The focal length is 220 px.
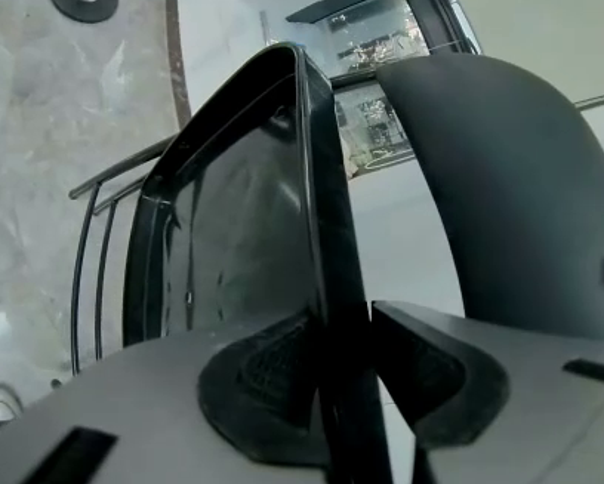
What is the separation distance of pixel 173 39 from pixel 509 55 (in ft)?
4.571

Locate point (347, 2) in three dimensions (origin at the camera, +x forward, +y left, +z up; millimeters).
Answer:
(618, -149, 1042)

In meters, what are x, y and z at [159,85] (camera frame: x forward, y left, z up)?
(0.728, 0.625, 0.599)

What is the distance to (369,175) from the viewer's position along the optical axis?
590 millimetres

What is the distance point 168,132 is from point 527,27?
1453mm

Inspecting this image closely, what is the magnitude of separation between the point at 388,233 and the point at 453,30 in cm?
83.2

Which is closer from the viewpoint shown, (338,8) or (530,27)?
(530,27)

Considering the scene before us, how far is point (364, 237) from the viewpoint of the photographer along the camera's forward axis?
67.2 centimetres

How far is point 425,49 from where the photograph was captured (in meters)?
0.610

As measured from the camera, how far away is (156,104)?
73.0 centimetres

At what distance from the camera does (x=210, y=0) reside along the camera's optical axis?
1.894 ft

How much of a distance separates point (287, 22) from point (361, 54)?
36.7 centimetres

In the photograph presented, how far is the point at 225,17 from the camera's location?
58.2 cm

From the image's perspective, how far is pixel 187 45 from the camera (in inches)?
27.18

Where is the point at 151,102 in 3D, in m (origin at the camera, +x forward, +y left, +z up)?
(0.711, 0.616, 0.499)

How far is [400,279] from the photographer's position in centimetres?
67.6

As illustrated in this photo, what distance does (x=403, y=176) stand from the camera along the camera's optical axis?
0.550 metres

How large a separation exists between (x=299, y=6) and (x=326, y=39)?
200 mm

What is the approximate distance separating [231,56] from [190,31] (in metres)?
0.313
